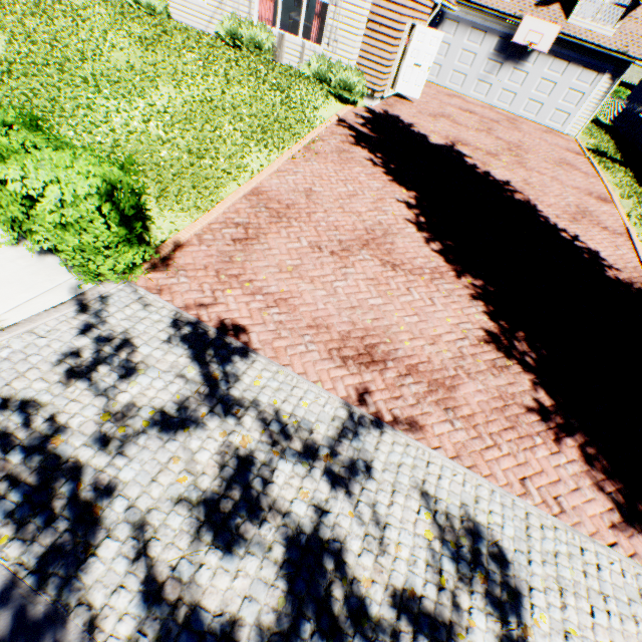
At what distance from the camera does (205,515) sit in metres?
3.35

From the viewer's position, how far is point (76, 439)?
11.6 ft

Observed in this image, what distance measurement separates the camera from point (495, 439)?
4828 millimetres

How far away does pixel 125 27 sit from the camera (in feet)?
37.4

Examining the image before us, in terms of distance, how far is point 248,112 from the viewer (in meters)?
9.76

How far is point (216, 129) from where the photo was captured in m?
8.64

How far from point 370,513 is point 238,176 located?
7372 mm

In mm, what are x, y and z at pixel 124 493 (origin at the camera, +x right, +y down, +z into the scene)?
(-2029, 1779, 3320)

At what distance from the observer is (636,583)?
398 centimetres

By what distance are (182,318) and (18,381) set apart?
202cm

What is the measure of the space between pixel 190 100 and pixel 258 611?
11.7 metres

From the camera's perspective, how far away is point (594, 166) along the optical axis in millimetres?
13992

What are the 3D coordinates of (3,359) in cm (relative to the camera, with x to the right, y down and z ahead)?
(-389, 47, 393)

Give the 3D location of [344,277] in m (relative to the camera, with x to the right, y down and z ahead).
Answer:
(0.46, -0.86, 6.32)

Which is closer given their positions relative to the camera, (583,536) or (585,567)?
(585,567)

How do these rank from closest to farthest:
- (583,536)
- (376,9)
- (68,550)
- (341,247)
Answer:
(68,550) < (583,536) < (341,247) < (376,9)

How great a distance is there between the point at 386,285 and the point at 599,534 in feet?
15.7

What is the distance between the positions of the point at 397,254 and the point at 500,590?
223 inches

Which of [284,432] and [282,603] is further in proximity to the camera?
[284,432]

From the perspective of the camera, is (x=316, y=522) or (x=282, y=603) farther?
(x=316, y=522)

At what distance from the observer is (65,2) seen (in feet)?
39.4

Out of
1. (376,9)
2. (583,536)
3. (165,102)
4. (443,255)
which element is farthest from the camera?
(376,9)

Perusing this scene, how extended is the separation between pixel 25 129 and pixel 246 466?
5606 mm
